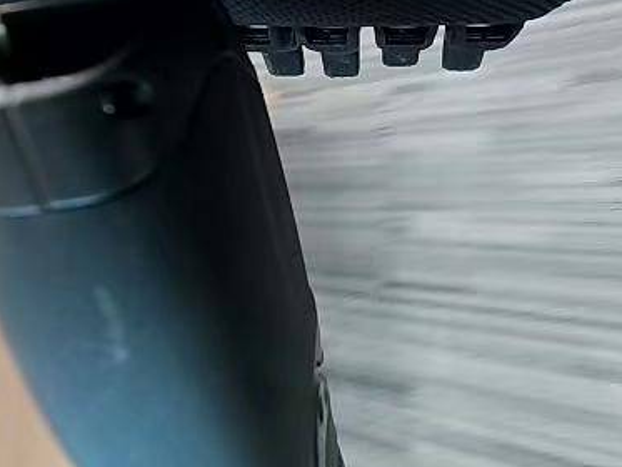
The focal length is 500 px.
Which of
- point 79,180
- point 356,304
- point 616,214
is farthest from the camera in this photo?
point 356,304

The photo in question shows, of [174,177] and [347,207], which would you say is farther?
[347,207]

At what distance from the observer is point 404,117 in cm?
68.8

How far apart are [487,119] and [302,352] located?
0.606 meters

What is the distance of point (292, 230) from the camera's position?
7.2 centimetres

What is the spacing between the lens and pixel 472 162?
2.030 ft

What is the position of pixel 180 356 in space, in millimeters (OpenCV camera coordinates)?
(-14, 13, 59)

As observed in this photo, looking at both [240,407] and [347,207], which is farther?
[347,207]

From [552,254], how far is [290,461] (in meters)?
0.553

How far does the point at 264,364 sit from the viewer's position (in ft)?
0.213

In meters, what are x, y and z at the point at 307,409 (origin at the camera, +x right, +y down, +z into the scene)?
(0.000, 0.025, 0.076)

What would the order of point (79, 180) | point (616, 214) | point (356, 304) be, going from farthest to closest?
point (356, 304) → point (616, 214) → point (79, 180)

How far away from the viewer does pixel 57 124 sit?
0.046 metres

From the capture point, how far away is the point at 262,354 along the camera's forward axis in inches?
2.54

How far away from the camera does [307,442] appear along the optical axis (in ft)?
0.255

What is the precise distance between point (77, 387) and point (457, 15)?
6.9 centimetres

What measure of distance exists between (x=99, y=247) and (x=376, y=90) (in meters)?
0.713

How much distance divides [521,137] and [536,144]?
0.021m

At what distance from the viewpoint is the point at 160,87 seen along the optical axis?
5.0cm

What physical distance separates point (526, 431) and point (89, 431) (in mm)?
596

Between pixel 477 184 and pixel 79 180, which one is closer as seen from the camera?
pixel 79 180

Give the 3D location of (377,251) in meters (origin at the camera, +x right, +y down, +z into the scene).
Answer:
(0.093, 0.023, 0.699)

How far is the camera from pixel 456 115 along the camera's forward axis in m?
0.639
